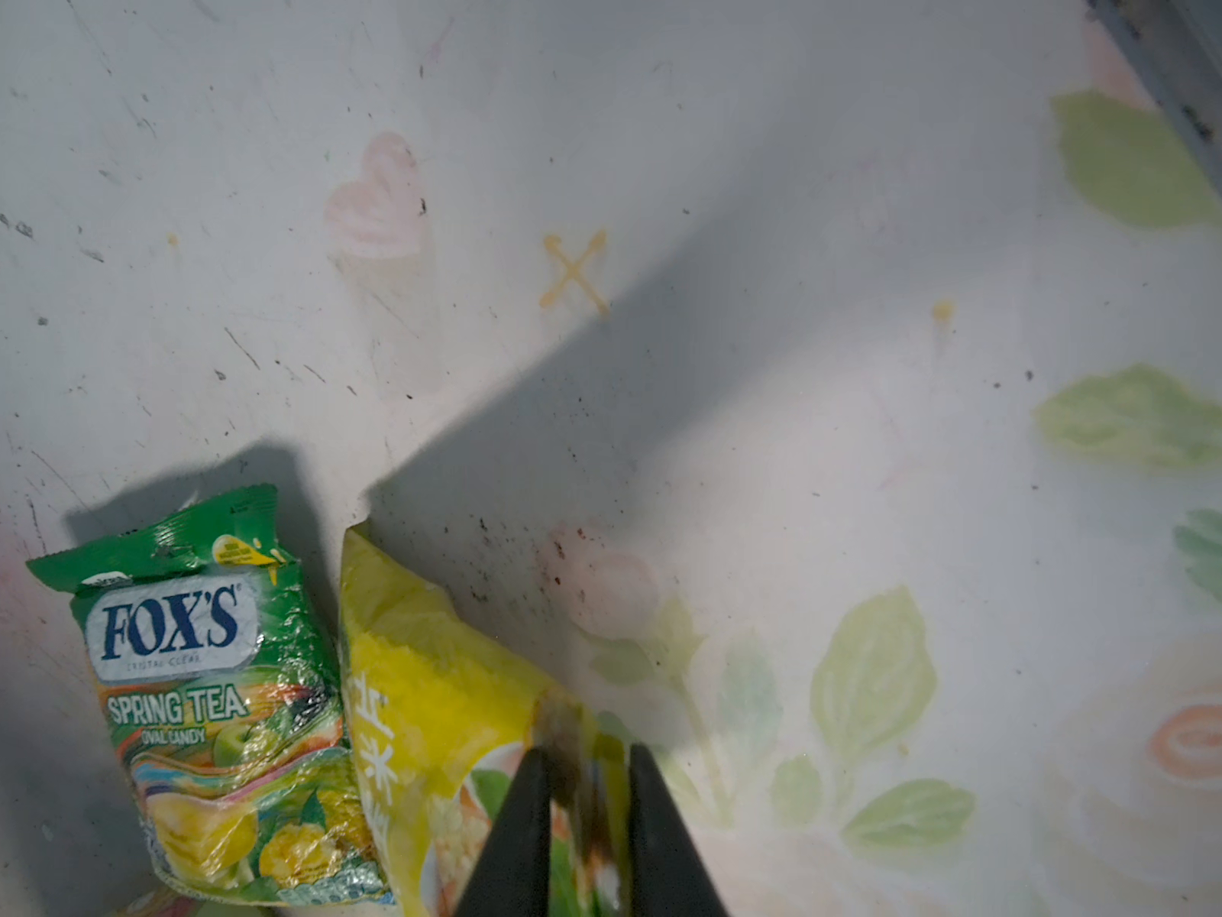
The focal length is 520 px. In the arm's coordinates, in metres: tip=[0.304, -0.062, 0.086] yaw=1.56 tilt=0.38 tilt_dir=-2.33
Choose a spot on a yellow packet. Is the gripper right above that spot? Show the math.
Yellow packet: at (453, 704)
Where the gripper would land: (577, 770)
Offset right in the image ≈ -0.030 m
Offset up in the image ≈ 0.002 m
Image right, in the arm's axes = (cos(yaw), sin(yaw)) = (cos(1.56), sin(1.56)) = (0.011, 1.000)
Image up, in the arm's axes = (-sin(yaw), cos(yaw)) = (-1.000, 0.011)
Move = offset right · image right + offset up · image up = -0.030 · (0.011, 1.000) + 0.002 · (-1.000, 0.011) = (-0.002, -0.030) m
Goal = tip + move = (0.304, -0.062) + (-0.002, -0.030) = (0.302, -0.092) m
Length of the move = √((-0.002)² + (-0.030)²) = 0.030 m
Lined up (within 0.02 m)? 0.030 ≥ 0.02, so no
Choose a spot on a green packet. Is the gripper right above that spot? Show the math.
Green packet: at (213, 660)
Where the gripper would land: (577, 770)
Offset right in the image ≈ -0.149 m
Offset up in the image ≈ -0.031 m (measured in the arm's xy plane; from this camera angle, the point appears above the landing spot)
Image right, in the arm's axes = (cos(yaw), sin(yaw)) = (cos(1.56), sin(1.56)) = (0.011, 1.000)
Image up, in the arm's axes = (-sin(yaw), cos(yaw)) = (-1.000, 0.011)
Move = offset right · image right + offset up · image up = -0.149 · (0.011, 1.000) + (-0.031) · (-1.000, 0.011) = (0.029, -0.149) m
Goal = tip + move = (0.304, -0.062) + (0.029, -0.149) = (0.333, -0.211) m
Length of the move = √(0.029² + (-0.149)²) = 0.152 m
Lined up (within 0.02 m)? 0.152 ≥ 0.02, so no
